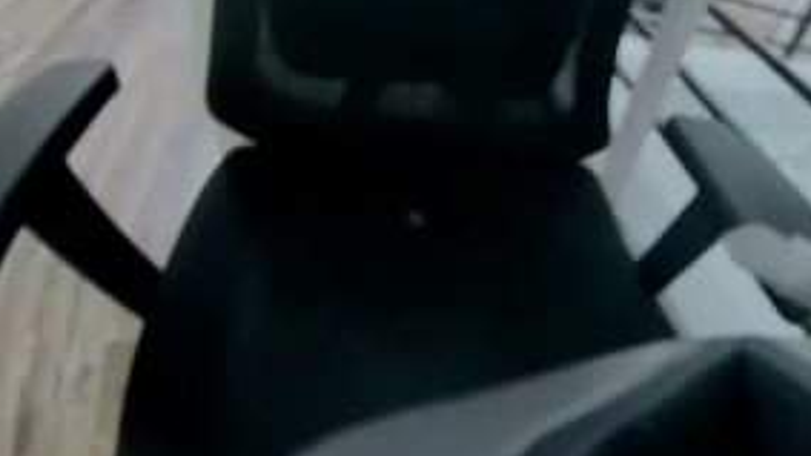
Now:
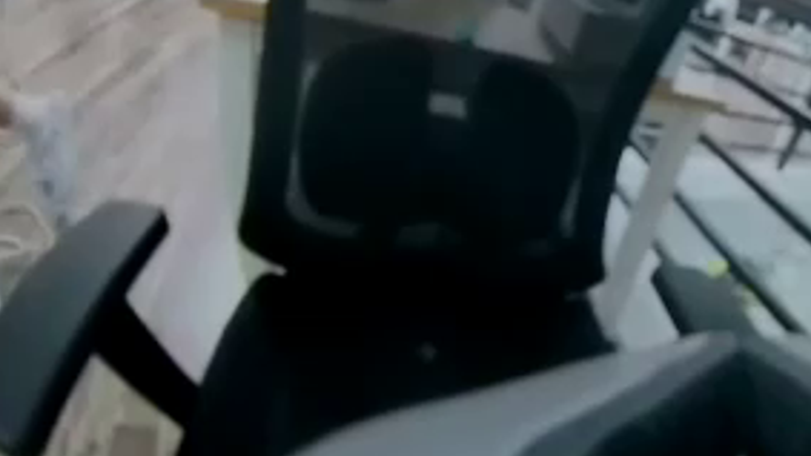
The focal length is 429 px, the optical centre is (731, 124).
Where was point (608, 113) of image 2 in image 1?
out of view
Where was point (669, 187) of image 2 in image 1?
[675, 62]
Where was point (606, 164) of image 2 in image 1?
[612, 16]
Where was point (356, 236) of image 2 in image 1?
[334, 96]
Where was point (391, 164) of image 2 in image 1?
[370, 8]
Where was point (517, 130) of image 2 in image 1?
out of view
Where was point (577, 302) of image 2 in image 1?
[579, 169]
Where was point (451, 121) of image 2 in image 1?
out of view
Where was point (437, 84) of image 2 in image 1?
out of view
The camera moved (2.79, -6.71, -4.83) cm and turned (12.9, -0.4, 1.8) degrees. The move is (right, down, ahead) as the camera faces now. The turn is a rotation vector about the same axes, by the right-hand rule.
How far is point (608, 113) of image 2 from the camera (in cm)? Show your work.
Match in image 1: out of view, so can't triangulate
Estimated depth ≈ 52.9 cm
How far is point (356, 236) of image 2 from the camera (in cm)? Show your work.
Match in image 1: (334, 96)
Lens distortion: too large to triangulate
Estimated depth ≈ 39.5 cm
